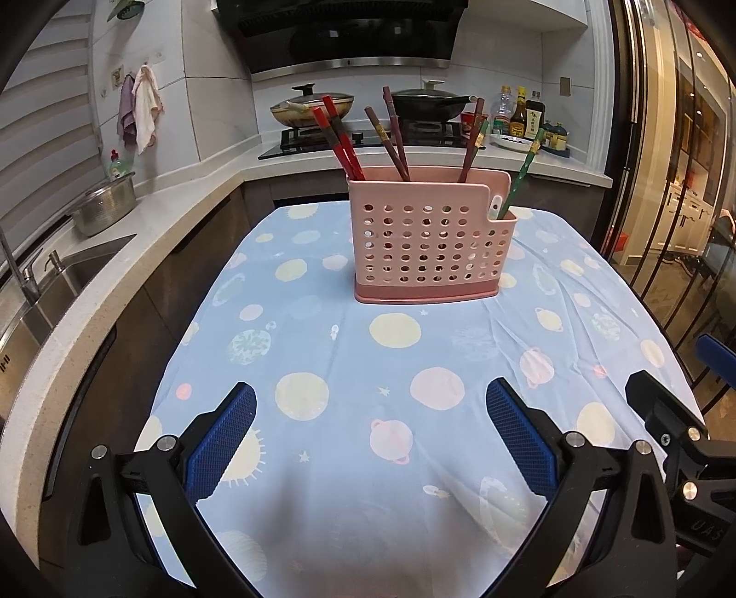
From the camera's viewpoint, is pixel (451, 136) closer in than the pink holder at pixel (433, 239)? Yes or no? no
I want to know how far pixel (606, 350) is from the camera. I'd estimate 25.2cm.
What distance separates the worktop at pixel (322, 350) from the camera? It's about 28.2cm away.
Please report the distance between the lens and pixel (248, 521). The depth is 15.1cm.
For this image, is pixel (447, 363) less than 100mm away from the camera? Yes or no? no
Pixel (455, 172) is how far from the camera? The camera is 29.1cm from pixel (455, 172).
